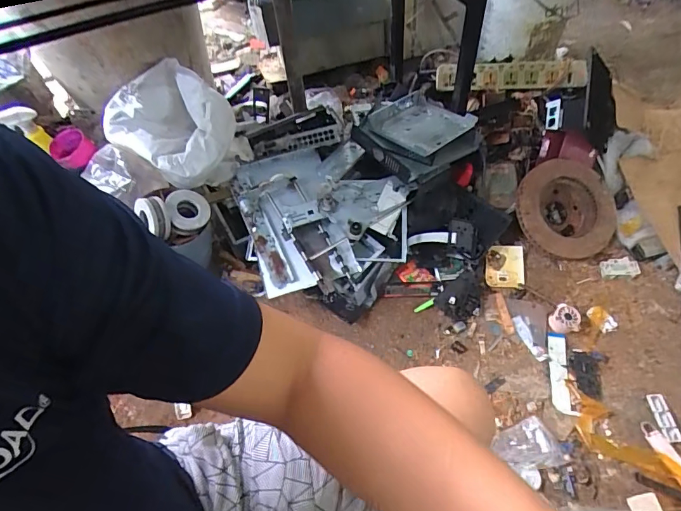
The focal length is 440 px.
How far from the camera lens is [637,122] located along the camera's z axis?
4.007 ft

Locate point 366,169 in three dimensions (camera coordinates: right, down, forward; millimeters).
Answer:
(65, -217, 1108)

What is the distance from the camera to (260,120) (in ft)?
4.950

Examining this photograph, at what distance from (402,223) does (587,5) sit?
1.359 m

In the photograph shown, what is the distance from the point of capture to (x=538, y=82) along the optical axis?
1.169 meters

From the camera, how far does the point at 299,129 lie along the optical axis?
1292 millimetres

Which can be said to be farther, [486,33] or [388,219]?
[486,33]

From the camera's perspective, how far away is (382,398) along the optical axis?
274mm

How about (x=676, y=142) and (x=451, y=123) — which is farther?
(x=676, y=142)

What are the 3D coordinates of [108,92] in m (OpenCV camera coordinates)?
(-0.604, -0.425, 1.142)

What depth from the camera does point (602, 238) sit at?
106.4 centimetres

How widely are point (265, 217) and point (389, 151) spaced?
340 mm

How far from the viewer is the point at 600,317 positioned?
0.995m

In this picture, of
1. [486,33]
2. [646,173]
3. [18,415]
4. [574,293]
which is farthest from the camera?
[486,33]

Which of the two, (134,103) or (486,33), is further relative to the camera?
(486,33)

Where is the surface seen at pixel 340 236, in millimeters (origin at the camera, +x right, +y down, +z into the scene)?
(-1, -42, 984)

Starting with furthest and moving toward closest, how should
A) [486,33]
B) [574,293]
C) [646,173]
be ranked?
[486,33] > [646,173] > [574,293]

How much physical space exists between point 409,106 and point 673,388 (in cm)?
86.7

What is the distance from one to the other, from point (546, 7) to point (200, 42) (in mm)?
986

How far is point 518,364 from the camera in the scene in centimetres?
95.3

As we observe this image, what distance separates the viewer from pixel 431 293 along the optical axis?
1.043 m

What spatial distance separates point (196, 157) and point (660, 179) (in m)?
1.170

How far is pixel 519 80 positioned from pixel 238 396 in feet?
3.852
